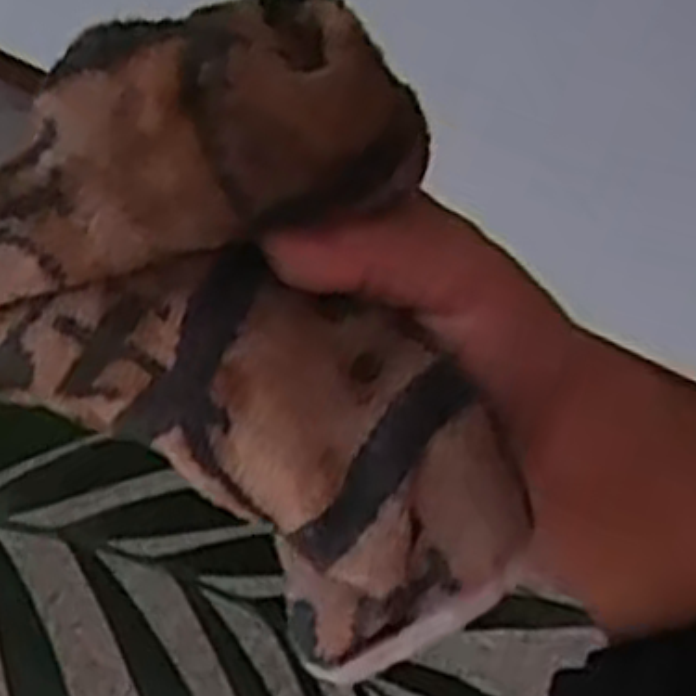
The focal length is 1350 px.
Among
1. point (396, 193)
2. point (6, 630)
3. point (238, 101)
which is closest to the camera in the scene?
point (238, 101)

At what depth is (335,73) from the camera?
276mm

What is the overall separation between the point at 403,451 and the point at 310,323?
0.036 meters

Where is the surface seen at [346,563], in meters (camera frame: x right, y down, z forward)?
(0.000, 0.047, 0.298)

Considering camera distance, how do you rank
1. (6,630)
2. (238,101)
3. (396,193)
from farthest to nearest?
(6,630), (396,193), (238,101)

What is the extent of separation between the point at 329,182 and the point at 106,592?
196 mm

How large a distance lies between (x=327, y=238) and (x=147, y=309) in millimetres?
43

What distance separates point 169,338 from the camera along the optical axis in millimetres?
290

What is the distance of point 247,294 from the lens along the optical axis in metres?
0.291

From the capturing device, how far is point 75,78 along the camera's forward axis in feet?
0.956

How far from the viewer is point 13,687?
419mm

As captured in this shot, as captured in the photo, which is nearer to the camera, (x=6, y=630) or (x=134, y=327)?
(x=134, y=327)

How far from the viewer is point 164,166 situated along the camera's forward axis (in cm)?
28.1

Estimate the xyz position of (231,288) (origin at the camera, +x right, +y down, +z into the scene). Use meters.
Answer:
(-0.025, -0.013, 0.289)

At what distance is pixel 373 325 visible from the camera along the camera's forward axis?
31.1cm

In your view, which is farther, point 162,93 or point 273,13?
point 273,13

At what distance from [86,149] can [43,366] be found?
0.049 meters

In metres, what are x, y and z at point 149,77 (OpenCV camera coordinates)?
(-0.042, -0.057, 0.282)

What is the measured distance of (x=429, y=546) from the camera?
1.000 feet

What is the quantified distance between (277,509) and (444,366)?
0.051 meters

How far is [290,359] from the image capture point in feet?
0.980

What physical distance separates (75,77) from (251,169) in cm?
4.7
